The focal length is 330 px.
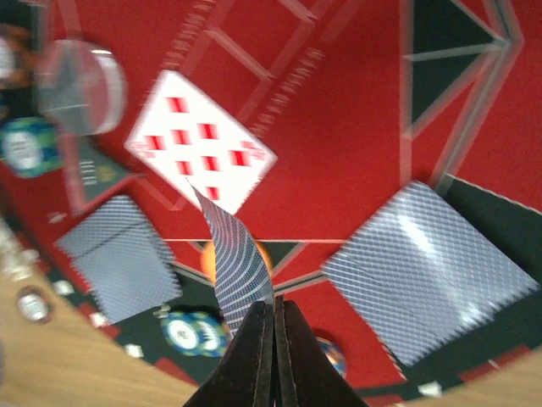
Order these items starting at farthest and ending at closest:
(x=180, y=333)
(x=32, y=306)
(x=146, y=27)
(x=32, y=306), (x=180, y=333), (x=146, y=27)

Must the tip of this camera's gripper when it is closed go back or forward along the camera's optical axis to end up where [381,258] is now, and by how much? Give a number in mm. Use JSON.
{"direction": "forward", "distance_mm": 102}

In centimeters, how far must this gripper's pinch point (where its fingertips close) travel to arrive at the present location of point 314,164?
11.9

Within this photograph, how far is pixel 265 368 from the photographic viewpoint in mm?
62

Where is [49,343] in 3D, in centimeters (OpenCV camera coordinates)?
(-22.2, 13.8, 32.7)

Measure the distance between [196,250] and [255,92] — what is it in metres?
0.117

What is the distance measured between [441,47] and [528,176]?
8.0 cm

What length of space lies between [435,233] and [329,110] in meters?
0.091

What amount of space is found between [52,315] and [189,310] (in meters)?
0.156

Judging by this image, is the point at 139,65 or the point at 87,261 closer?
the point at 139,65

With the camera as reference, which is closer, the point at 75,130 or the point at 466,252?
the point at 466,252

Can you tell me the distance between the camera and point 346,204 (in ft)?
0.651

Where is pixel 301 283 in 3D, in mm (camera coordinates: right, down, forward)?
(19, 53, 223)

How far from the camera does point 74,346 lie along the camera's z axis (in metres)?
0.317

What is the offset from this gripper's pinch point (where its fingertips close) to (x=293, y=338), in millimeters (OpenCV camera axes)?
(4, -5, -27)

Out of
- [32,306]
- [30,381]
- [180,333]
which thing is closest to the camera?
[180,333]

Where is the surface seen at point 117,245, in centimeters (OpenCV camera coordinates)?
(-11.9, 3.1, 25.4)

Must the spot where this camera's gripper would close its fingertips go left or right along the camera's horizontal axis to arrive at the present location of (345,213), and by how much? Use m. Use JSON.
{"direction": "right", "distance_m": 0.044}

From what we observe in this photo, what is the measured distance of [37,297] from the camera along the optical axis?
0.306 m

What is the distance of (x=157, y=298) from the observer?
254mm

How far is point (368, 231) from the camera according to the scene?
0.196 m

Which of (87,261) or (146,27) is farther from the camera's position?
(87,261)

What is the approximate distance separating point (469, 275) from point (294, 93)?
14.3 cm

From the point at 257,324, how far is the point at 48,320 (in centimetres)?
32.6

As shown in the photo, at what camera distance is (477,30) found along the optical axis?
0.156m

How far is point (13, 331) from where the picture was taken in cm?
33.8

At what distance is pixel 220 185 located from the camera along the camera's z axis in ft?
0.713
